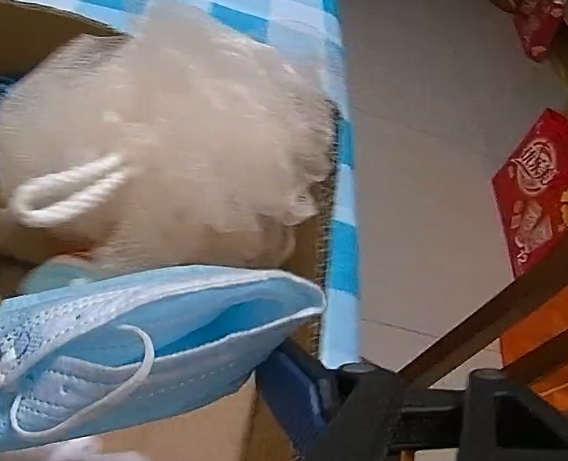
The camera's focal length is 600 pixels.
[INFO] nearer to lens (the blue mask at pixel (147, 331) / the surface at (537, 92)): The blue mask at pixel (147, 331).
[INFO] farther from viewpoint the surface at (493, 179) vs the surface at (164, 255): The surface at (493, 179).
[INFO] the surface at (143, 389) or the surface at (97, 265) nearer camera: The surface at (143, 389).
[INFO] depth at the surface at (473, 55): 252 centimeters.
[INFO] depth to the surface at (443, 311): 149 centimeters.
